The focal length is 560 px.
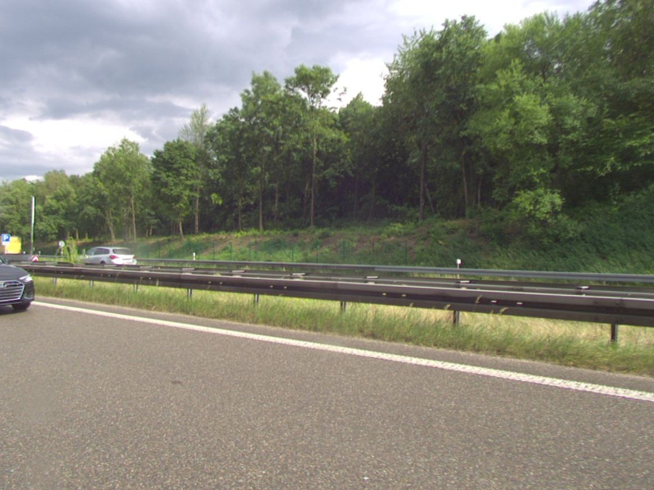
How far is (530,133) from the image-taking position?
2992 cm

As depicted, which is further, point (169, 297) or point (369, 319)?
point (169, 297)

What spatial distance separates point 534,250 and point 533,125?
23.3 feet

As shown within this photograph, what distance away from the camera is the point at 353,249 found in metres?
41.9

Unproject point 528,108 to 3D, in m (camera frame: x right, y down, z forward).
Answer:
(9.98, -6.61, 28.71)

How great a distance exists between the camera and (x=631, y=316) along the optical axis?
6598mm

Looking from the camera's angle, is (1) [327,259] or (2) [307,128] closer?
(1) [327,259]

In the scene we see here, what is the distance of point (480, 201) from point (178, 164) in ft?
108

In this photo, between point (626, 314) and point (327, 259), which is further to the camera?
point (327, 259)

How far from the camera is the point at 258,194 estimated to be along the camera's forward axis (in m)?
68.4

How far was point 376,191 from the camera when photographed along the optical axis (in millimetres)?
63073

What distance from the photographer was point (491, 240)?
34.9 meters

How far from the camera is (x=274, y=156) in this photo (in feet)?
202

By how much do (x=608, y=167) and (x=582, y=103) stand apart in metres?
4.13

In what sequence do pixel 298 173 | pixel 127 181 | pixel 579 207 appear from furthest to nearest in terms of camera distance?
1. pixel 127 181
2. pixel 298 173
3. pixel 579 207

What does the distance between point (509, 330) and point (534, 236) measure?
26.2 metres

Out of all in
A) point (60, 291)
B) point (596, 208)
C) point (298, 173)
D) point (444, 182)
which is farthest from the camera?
point (298, 173)

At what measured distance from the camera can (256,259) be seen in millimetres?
45372

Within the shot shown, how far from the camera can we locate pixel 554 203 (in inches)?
1231

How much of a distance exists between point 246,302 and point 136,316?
7.65ft

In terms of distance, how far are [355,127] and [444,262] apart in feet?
93.7

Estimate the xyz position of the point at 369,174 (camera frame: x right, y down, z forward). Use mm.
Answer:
(4547, -7520, 61357)

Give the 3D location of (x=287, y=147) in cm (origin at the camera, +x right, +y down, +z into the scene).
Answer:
(-442, -1037, 6099)
